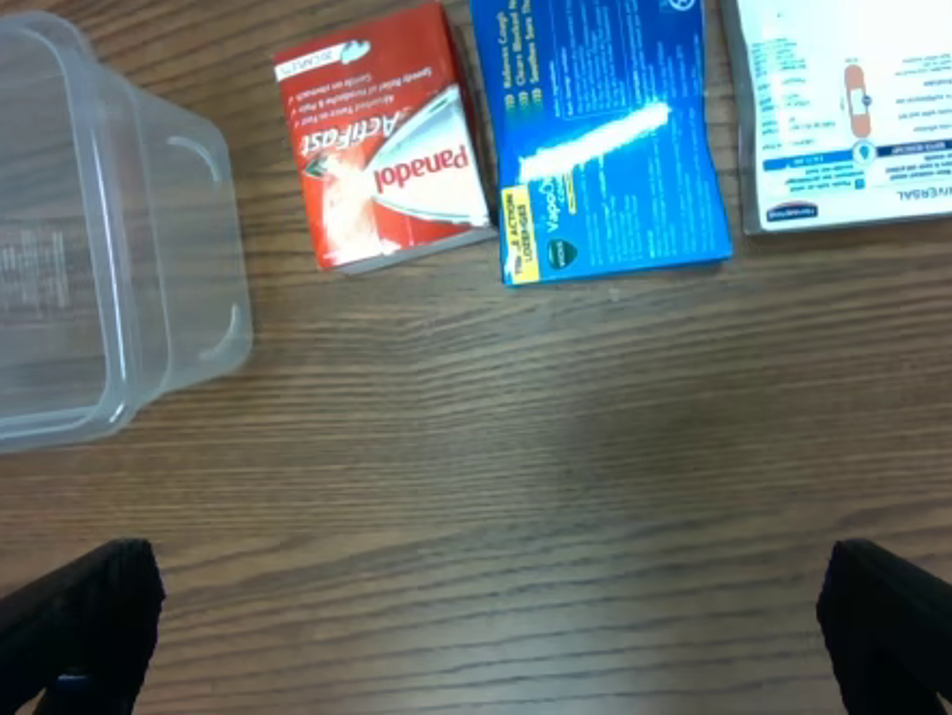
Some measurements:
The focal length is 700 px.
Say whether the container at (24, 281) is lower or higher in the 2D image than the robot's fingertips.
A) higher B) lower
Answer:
A)
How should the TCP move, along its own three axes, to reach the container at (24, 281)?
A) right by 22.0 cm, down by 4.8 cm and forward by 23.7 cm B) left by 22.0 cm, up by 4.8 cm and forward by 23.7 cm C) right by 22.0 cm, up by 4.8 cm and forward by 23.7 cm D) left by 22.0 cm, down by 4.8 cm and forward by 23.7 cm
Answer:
D)
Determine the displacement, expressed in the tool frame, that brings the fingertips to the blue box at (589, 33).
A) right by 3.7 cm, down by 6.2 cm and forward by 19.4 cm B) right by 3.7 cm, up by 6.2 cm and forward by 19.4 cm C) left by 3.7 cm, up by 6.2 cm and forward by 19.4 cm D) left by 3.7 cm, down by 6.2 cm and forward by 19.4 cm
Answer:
B)
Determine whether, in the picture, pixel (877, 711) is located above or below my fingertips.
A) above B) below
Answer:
B)
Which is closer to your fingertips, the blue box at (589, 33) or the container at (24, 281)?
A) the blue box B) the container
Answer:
A)
